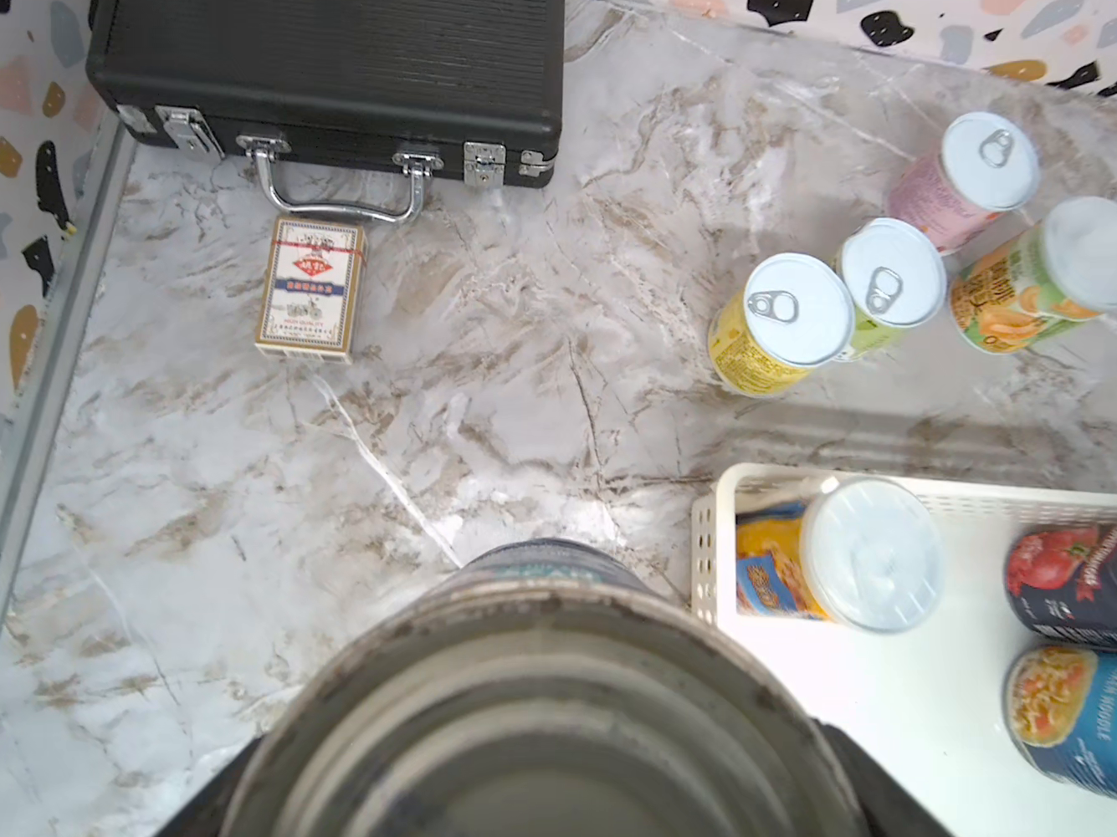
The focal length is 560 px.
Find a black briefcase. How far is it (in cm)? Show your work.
Position in the image: (350, 43)
Endpoints: (87, 71), (561, 71)
Apparent size = 561 - 87 = 474 px
Physical size ≈ 29.2 cm
Depth = focal length * physical size / apparent size = 560 * 29.2 / 474 = 34.5 cm
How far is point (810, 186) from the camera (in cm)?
45.9
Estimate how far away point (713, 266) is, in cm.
43.4
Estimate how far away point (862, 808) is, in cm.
7.3
